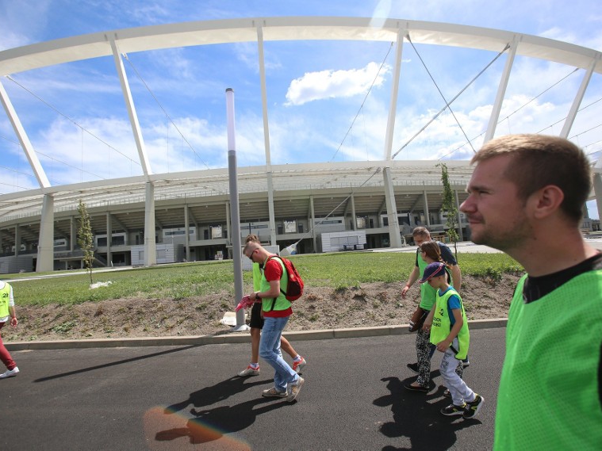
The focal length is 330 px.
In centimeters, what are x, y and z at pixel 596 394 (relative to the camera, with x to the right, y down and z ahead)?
(63, 36, 71)

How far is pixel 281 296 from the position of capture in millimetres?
3899

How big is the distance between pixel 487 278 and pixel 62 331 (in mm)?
10248

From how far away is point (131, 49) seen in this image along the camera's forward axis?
26.9 m

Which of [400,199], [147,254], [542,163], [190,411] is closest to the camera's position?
[542,163]

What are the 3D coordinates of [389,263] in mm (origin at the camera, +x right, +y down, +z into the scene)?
(3655, 1593, 13656)

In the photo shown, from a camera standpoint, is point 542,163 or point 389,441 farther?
point 389,441

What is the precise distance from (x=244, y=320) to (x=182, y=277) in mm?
6466

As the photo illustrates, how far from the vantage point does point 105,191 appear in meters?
34.5

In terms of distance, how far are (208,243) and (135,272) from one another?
30451 millimetres

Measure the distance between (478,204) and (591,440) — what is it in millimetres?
650

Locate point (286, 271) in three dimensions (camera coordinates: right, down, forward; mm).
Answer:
(-179, 568, 4000)

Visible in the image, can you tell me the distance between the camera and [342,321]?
677 centimetres

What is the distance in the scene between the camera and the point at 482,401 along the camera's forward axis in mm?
3277

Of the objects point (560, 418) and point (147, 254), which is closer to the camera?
point (560, 418)

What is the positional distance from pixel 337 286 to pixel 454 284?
418 cm

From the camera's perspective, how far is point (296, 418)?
3.38 meters

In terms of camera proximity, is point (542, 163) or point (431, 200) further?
point (431, 200)

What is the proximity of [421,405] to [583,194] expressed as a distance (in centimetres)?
332

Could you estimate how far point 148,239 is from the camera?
98.3 ft

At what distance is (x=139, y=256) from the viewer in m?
44.1

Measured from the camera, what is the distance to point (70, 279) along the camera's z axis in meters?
18.1

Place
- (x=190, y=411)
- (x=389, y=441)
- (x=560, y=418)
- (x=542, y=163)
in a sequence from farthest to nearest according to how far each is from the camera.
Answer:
(x=190, y=411) > (x=389, y=441) > (x=542, y=163) > (x=560, y=418)
